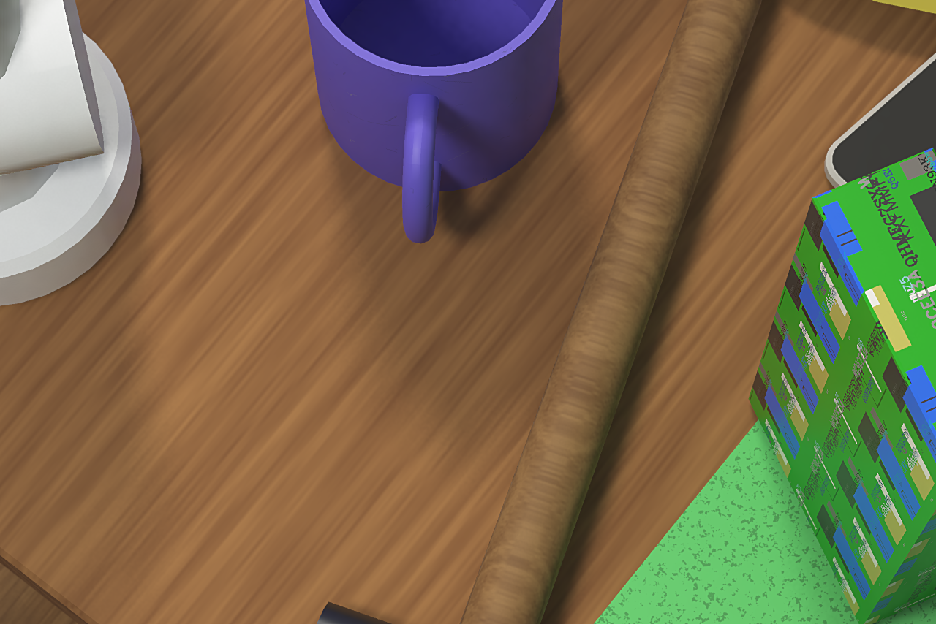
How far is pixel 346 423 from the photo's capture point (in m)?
0.923

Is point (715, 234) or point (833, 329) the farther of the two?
point (715, 234)

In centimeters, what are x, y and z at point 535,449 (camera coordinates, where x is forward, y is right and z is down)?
(89.5, 2.2, 4.6)

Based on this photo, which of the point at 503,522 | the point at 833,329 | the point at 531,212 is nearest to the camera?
the point at 833,329

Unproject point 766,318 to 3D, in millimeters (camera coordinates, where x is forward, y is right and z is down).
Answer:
(935, 104, 2)

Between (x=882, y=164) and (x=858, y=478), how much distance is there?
0.162m

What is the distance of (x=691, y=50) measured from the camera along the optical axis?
94.0 cm

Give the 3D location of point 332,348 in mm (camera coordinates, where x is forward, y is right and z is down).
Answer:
(932, -47, 13)

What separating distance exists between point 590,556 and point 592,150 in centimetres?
14.8

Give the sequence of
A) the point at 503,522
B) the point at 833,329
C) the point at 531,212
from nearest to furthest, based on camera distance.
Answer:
1. the point at 833,329
2. the point at 503,522
3. the point at 531,212

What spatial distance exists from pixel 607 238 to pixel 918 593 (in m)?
0.159

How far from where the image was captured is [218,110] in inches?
37.83

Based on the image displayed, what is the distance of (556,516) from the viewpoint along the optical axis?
0.886 metres

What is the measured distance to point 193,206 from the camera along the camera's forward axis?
949 millimetres

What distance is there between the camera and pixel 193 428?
923mm

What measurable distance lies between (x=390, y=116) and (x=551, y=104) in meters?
0.080

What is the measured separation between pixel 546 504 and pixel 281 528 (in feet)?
0.305

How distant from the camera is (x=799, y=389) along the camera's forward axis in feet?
2.777

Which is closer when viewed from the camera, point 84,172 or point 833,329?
point 833,329

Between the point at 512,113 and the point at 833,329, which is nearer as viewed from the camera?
the point at 833,329

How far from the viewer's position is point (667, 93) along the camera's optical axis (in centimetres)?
93.6

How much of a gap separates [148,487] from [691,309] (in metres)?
0.197

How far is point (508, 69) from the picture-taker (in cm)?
86.9
